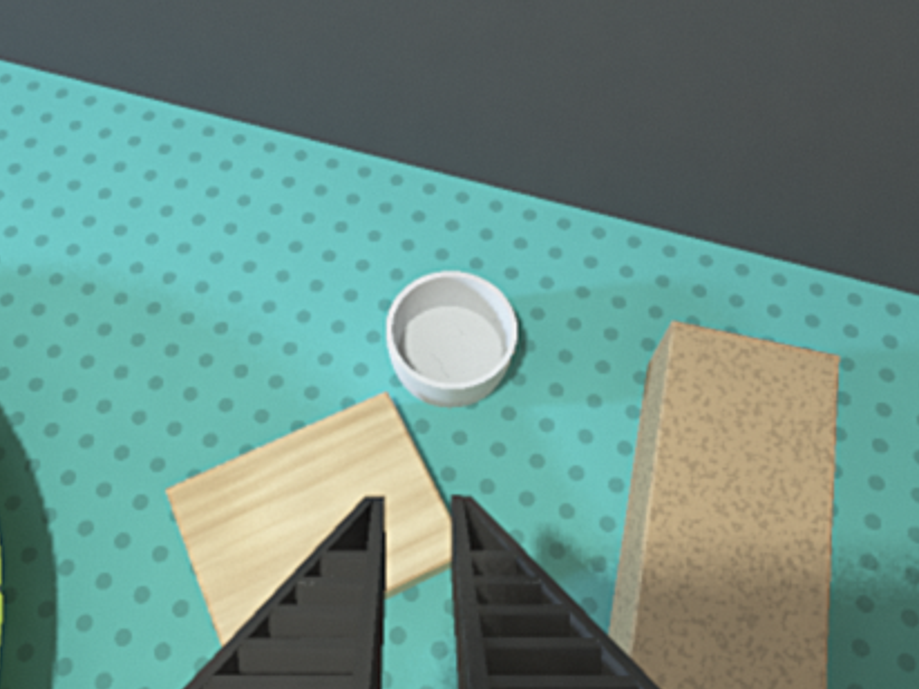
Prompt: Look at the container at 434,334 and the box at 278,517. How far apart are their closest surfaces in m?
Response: 0.007

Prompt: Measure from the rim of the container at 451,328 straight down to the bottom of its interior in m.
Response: 0.019

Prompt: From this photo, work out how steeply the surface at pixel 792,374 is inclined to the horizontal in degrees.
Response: 0

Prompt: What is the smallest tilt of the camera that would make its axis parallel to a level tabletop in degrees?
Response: 65

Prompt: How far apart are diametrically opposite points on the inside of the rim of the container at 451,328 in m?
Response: 0.038

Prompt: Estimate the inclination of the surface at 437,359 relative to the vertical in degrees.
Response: 90

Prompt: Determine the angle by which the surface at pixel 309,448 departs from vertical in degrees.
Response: 90

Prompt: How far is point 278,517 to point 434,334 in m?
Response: 0.081

